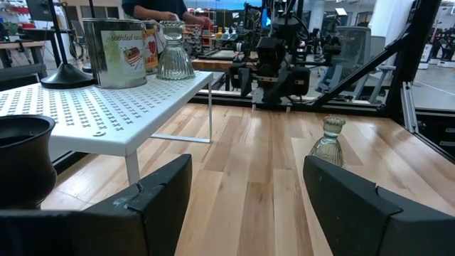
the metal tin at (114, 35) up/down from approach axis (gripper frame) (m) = up by 0.070
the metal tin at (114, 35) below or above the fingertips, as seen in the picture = above
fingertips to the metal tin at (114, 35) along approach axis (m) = 0.250
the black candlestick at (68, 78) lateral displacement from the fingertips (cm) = left by 25.7
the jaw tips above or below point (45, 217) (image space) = above
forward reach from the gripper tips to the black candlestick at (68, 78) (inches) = 10.1
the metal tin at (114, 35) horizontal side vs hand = left
